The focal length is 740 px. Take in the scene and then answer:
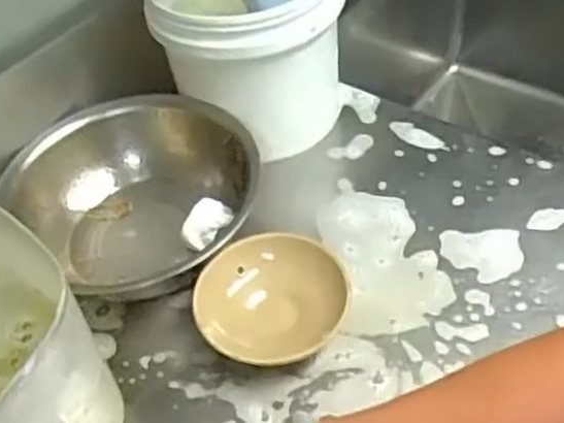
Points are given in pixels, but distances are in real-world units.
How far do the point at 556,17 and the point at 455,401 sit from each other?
955mm

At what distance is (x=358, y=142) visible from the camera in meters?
0.880

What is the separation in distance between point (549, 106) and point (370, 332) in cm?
80.6

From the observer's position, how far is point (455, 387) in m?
0.423

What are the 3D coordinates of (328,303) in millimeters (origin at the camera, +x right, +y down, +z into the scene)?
(44, 88, 705)

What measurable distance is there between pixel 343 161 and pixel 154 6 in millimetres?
271

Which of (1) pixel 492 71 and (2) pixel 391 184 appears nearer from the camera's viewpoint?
(2) pixel 391 184

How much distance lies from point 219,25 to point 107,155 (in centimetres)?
20.8

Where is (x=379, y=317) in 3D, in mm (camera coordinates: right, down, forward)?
(94, 101, 713)

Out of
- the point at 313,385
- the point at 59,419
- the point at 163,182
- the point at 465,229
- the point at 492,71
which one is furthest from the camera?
the point at 492,71

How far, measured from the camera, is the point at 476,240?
762 millimetres

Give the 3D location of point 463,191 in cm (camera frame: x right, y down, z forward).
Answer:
(19.9, -2.2, 81.5)

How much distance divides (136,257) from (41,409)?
0.284 meters

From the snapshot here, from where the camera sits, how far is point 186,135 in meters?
0.849

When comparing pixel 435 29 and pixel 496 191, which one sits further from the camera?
pixel 435 29

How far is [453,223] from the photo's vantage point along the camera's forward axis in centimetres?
78.0

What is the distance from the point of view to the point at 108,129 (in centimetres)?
83.8

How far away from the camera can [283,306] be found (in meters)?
0.707

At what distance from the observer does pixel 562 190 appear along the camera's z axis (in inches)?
31.21

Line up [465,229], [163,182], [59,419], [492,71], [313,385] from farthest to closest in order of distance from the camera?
[492,71], [163,182], [465,229], [313,385], [59,419]

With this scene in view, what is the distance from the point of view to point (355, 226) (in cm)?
79.9

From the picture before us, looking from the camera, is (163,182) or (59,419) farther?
(163,182)

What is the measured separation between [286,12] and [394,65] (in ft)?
2.538
